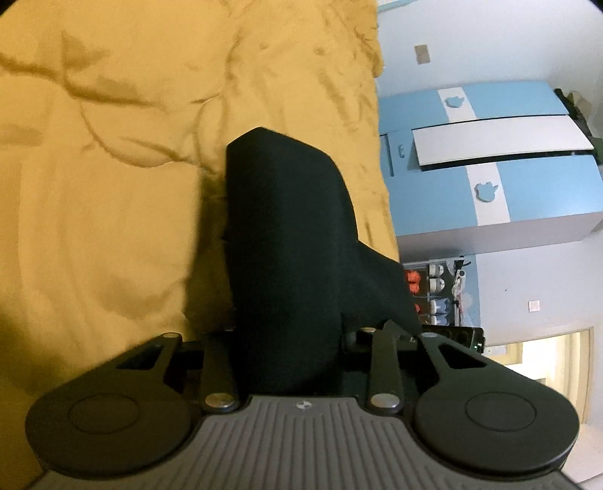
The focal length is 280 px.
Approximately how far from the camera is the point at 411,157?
1.86 m

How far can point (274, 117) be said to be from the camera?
0.19 meters

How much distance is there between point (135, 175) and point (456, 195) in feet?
6.25

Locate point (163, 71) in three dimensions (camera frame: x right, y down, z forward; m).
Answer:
(-0.063, -0.082, 0.096)

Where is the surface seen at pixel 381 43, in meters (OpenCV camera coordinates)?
(0.571, -1.549, 1.613)

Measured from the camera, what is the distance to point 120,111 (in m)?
0.08

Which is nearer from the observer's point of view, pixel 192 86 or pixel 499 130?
pixel 192 86

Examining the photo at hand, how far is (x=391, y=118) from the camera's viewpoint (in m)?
2.05

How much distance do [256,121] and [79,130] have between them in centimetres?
11.8

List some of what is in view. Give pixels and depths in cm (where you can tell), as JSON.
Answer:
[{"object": "rumpled yellow bedspread", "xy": [113, 189], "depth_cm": 8.0}, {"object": "black fabric pants", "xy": [286, 241]}, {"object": "blue-and-white wardrobe", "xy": [490, 162], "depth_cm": 155.4}]

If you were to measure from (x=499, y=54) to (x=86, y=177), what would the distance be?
2656mm

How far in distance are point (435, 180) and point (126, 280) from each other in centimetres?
196.2

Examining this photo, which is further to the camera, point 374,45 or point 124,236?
point 374,45

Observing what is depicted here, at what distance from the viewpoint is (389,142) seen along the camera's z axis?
6.507 feet

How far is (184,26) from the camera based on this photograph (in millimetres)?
103

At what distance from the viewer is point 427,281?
1904 mm

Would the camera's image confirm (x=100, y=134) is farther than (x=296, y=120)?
No

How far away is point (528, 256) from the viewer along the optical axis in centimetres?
179.5
